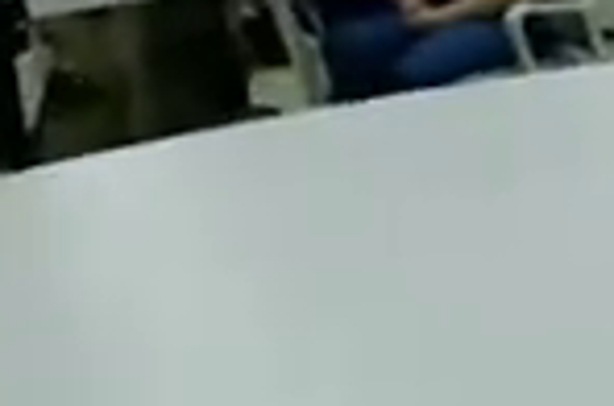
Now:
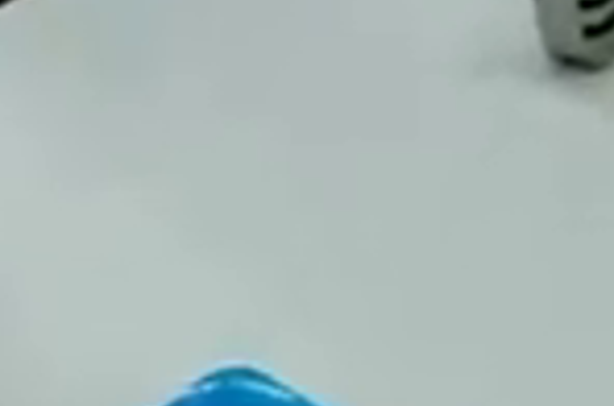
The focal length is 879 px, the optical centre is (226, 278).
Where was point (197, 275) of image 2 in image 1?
out of view
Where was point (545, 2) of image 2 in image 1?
out of view
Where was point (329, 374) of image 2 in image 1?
out of view
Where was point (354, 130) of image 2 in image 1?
[570, 377]
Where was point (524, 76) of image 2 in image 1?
out of view
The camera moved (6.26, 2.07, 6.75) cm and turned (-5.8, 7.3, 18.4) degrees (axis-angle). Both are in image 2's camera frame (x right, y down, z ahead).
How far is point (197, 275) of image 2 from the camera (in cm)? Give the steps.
In image 1: out of view, so can't triangulate
Depth by eye ≈ 30.1 cm
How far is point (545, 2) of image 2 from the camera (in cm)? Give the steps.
In image 1: out of view, so can't triangulate
Depth by eye ≈ 33.0 cm
